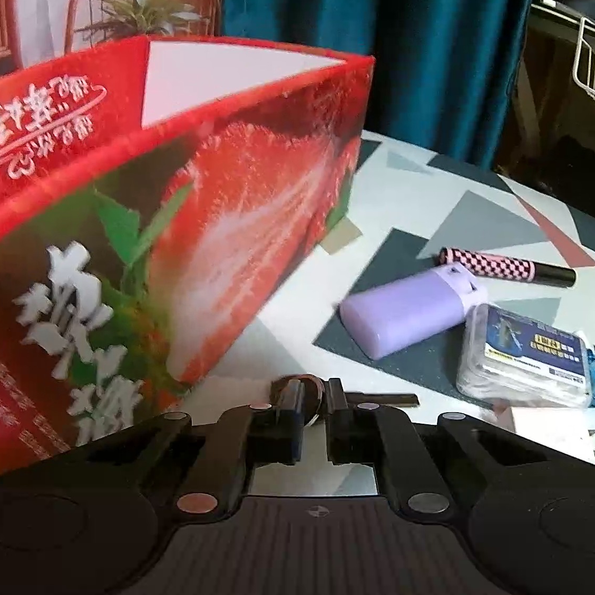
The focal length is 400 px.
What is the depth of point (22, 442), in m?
0.088
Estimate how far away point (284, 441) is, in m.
0.090
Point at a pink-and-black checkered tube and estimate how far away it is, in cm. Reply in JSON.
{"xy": [479, 263], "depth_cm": 27.2}
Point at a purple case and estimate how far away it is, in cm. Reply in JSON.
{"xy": [386, 318], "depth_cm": 21.1}
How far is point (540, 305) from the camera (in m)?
0.264
